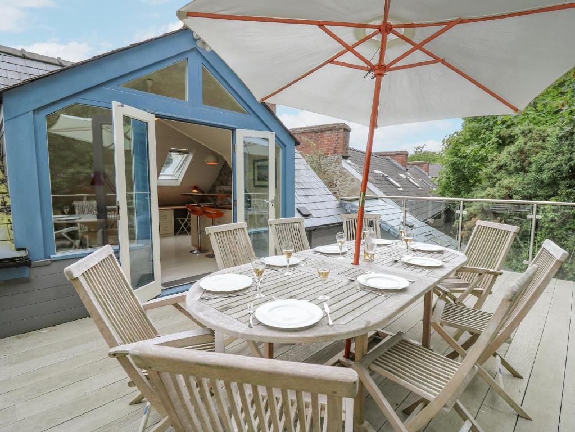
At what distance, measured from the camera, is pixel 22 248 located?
9.00 feet

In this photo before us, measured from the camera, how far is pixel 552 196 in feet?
24.2

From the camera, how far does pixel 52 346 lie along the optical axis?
257cm

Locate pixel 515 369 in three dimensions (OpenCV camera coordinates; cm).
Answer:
(172, 115, 227)

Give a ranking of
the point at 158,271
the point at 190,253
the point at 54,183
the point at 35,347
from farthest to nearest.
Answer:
1. the point at 190,253
2. the point at 158,271
3. the point at 54,183
4. the point at 35,347

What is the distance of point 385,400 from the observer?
1.46m

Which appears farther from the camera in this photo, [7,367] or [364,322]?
[7,367]

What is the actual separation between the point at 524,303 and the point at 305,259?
138 cm

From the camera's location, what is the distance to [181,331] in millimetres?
2834

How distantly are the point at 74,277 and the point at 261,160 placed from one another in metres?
3.65

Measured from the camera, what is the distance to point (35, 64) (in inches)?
117

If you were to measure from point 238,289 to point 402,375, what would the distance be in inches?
37.3

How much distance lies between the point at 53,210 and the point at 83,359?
150 cm

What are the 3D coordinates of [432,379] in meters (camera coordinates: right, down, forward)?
(0.71, 0.80, 1.47)

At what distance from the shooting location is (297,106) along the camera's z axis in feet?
10.2

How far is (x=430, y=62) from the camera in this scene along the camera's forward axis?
2234 millimetres

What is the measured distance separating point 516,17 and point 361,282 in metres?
1.88

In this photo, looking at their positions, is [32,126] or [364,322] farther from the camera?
[32,126]

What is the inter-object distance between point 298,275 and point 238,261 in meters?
0.83

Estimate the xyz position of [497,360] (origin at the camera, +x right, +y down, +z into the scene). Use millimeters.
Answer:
(1468, 1014, 2111)

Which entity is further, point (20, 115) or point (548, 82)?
point (20, 115)

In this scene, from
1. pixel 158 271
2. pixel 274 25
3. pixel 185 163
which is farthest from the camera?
pixel 185 163

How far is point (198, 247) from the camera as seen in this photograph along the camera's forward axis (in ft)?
21.0
